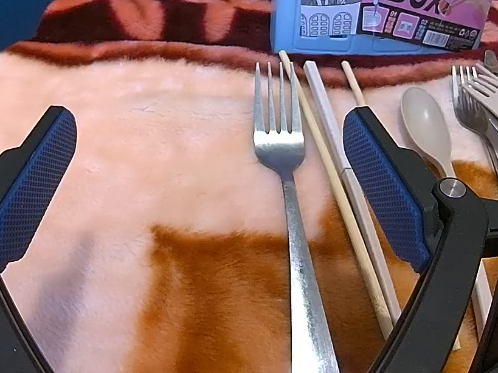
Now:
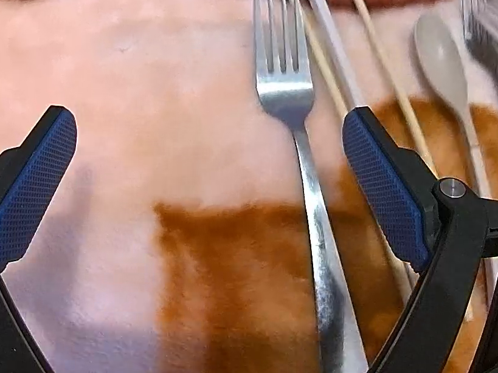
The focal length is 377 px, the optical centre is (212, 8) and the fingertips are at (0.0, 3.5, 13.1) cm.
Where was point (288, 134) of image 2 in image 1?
[278, 181]
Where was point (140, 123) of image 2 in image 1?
[149, 165]
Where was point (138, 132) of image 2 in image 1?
[146, 171]
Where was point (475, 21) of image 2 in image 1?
[463, 92]
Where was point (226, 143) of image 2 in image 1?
[222, 184]
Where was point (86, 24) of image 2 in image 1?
[112, 89]
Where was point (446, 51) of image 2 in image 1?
[431, 116]
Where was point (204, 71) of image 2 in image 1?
[210, 130]
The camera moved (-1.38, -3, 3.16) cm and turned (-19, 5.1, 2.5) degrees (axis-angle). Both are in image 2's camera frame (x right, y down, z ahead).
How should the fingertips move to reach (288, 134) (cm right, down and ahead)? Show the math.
Same point in image 1: (278, 181)
Lens distortion: too large to triangulate
Estimated depth: about 14.7 cm
Right of the camera: about 3.1 cm
Down from the camera: about 5.2 cm
Offset = (right, down, depth) - fingertips = (3.1, 5.2, 14.7) - (0.0, 3.5, 13.1) = (3.1, 1.7, 1.6) cm
If I closed now, would that point be between the fingertips? no
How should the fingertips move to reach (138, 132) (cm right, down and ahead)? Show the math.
Same point in image 1: (146, 171)
Lens distortion: too large to triangulate
Estimated depth: about 14.8 cm
Right of the camera: about -3.1 cm
Down from the camera: about 5.1 cm
Offset = (right, down, depth) - fingertips = (-3.1, 5.1, 14.8) - (0.0, 3.5, 13.1) = (-3.1, 1.6, 1.7) cm
If I closed now, would that point be between the fingertips? no
